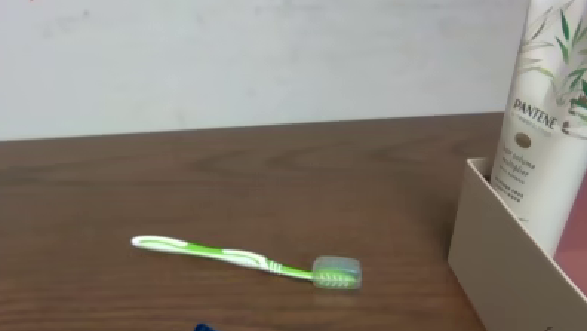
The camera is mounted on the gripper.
Looking at this photo, what's the depth of point <246, 189> in inches? Just the number.
19.0

Looking at this photo, what's the depth of point <426, 181> in inches? Just the number.
19.4

Looking at this photo, what's the depth of point <175, 208> in inches? Just the number.
17.8

Looking at this photo, what's the depth of point <464, 76> in inches? Just the number.
24.6

Looking at this photo, what's the depth of point <291, 309> in inches? Just the number.
13.2

Looking at this photo, what's the depth of point <257, 5> in inches? Just the number.
21.8

